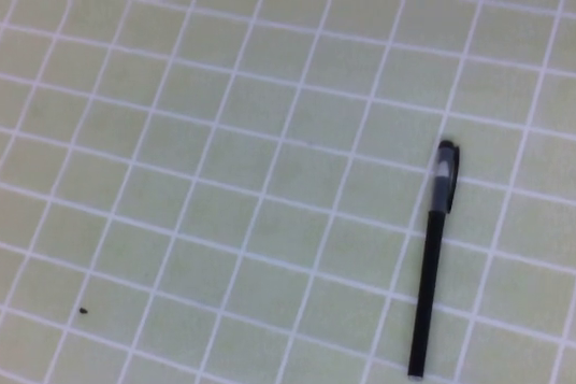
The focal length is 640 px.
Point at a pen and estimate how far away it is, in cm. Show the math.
Location: (447, 160)
Endpoints: (418, 379), (450, 141)
Span in pixels = √((450 - 418)² + (379 - 141)²) = 240 px
Actual span ≈ 14.6 cm
Depth = focal length × actual span / span in pixels = 640 × 14.6 / 240 = 38.9 cm
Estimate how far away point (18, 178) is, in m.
0.453
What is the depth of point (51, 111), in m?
0.461
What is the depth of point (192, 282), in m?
0.410
